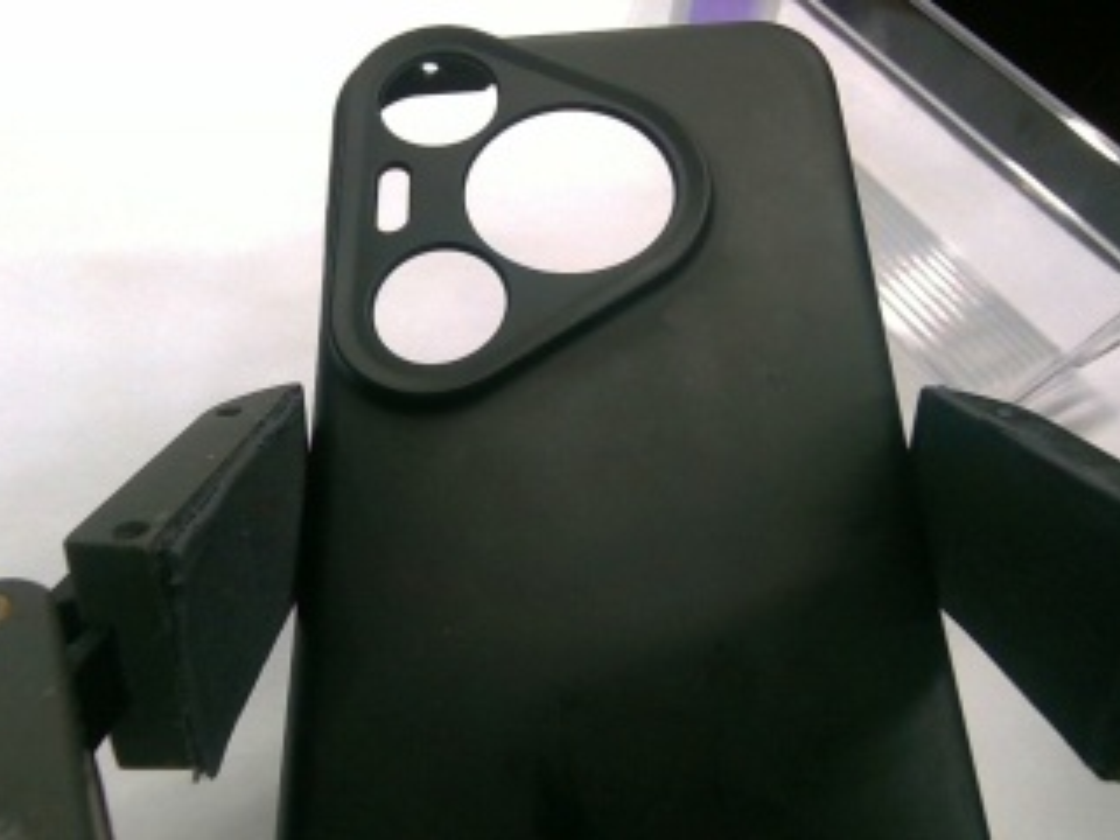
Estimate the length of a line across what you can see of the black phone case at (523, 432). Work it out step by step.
Physical span ≈ 7.1 cm
Edge pixels: (316, 432), (901, 432)
Span in the image = 901 - 316 = 585 px
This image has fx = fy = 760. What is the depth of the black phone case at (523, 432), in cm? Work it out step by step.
Depth = focal length × physical span / span in the image = 760 × 7.1 / 585 = 9.2 cm
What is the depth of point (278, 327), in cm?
20.4
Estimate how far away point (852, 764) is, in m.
0.080
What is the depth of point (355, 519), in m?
0.091
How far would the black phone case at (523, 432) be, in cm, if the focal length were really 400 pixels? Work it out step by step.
Depth = focal length × physical span / span in the image = 400 × 7.1 / 585 = 4.9 cm
